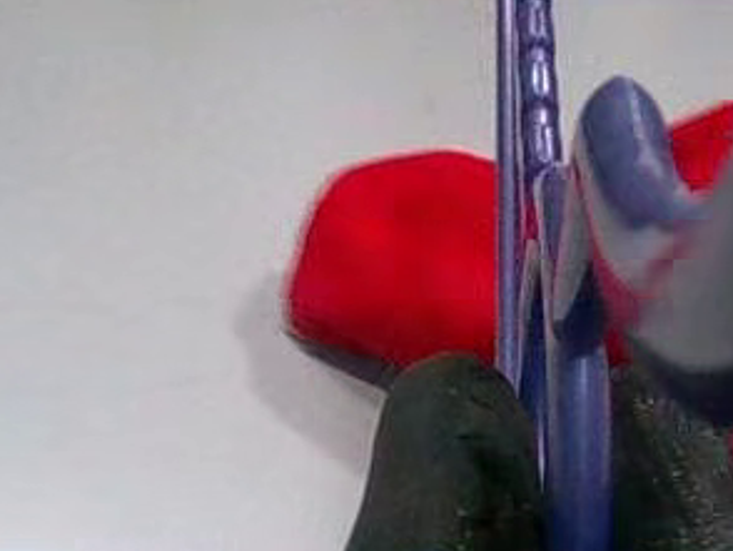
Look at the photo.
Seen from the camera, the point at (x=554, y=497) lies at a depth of 66mm.
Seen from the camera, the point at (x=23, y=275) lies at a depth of 392mm.
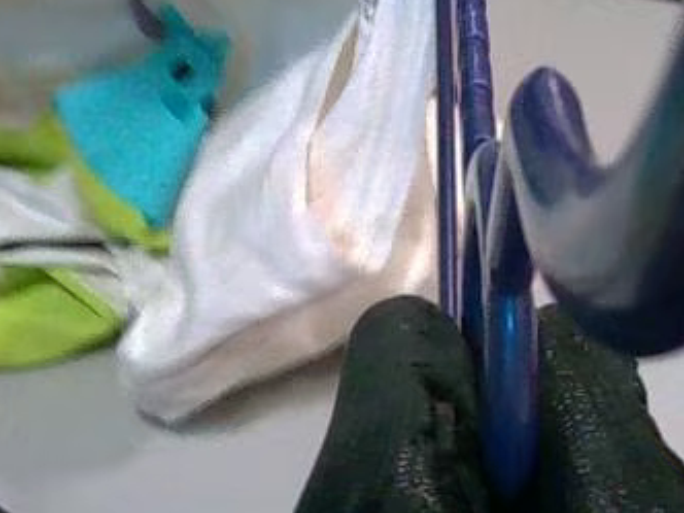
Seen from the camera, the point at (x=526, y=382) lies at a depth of 68mm.
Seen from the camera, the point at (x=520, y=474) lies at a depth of 66mm.
